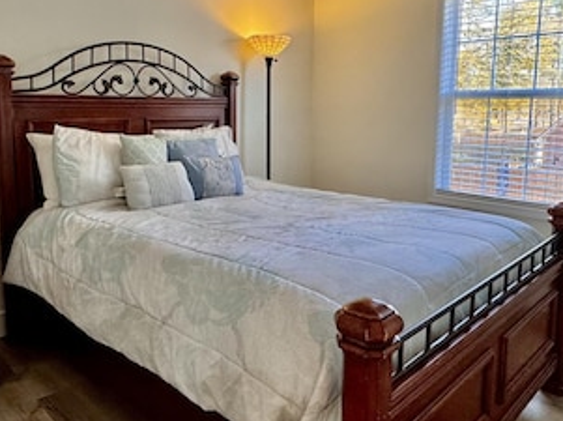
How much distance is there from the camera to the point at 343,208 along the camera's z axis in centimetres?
258

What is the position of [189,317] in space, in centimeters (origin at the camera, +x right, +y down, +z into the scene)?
(-30, 34, 166)

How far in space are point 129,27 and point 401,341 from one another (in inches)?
108

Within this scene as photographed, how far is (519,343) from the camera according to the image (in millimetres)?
2008

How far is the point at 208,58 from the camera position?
3638mm

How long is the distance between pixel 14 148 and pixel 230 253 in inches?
64.4

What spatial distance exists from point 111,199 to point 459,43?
2565mm

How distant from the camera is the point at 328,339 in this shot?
1.31 m

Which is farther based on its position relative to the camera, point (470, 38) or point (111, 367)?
point (470, 38)

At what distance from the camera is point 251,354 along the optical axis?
57.1 inches

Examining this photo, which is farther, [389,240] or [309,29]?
[309,29]

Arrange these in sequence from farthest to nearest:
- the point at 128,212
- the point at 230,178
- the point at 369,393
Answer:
1. the point at 230,178
2. the point at 128,212
3. the point at 369,393

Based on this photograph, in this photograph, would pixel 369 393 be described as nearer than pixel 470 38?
Yes

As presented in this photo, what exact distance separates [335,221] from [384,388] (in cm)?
115

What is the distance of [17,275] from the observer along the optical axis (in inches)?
102

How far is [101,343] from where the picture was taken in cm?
206

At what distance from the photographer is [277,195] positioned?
296 cm

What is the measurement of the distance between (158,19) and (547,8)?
2482mm

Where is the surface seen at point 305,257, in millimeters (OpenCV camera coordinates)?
(73, 147, 1704)

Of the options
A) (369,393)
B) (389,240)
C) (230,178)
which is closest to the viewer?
(369,393)

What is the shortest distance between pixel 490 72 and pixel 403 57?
0.66 meters

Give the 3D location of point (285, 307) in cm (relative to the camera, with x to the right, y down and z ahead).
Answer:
(0, 26, 143)

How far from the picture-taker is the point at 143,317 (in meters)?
1.84
